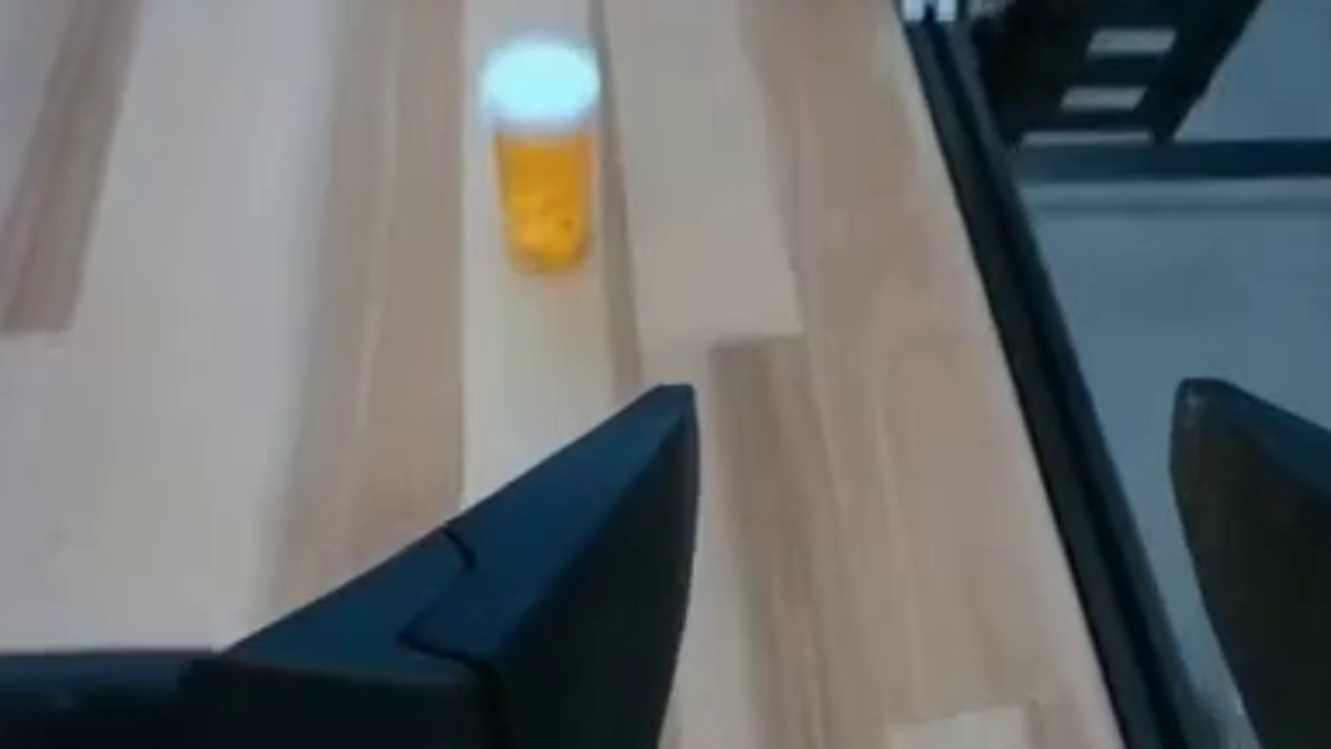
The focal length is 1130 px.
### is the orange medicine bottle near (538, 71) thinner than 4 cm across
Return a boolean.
true

